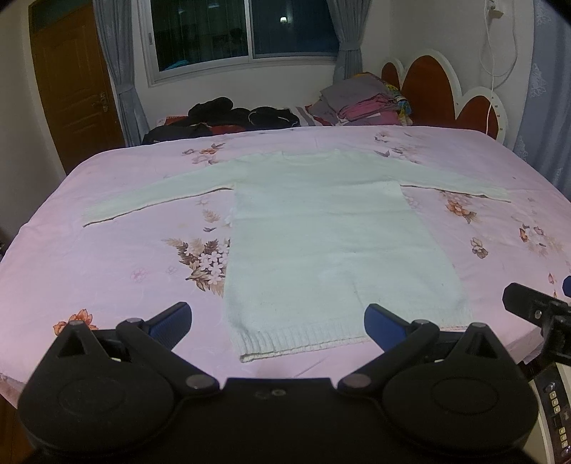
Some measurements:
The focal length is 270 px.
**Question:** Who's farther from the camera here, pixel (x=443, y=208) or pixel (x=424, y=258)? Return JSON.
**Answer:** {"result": "pixel (x=443, y=208)"}

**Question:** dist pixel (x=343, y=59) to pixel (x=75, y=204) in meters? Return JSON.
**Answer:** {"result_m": 2.17}

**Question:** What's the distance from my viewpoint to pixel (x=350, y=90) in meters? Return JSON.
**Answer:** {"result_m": 1.66}

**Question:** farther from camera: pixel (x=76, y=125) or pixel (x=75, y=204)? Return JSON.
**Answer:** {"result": "pixel (x=76, y=125)"}

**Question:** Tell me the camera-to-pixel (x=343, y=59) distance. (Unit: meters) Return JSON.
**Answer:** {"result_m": 1.78}

